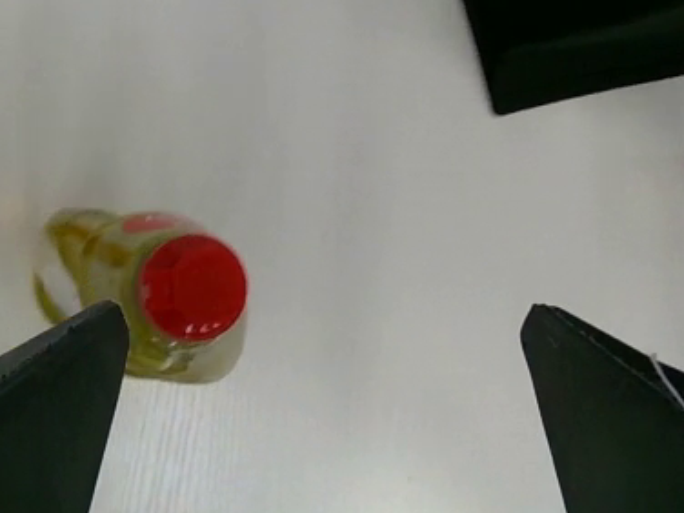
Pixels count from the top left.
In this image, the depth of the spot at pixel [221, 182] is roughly 41 centimetres.
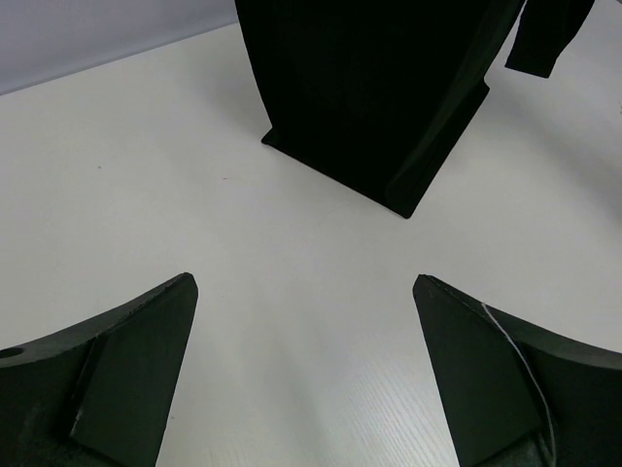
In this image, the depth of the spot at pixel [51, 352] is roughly 7 centimetres.
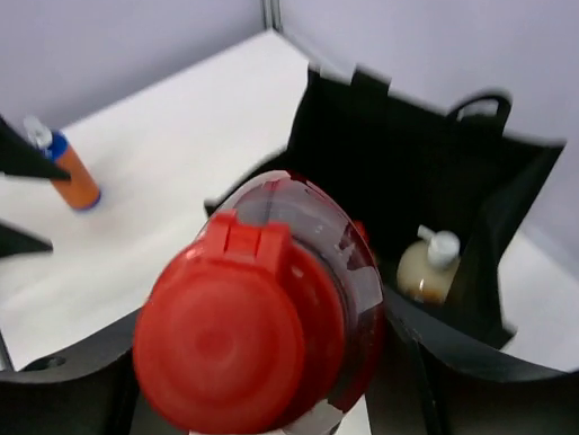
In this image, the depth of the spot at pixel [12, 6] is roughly 68 centimetres.
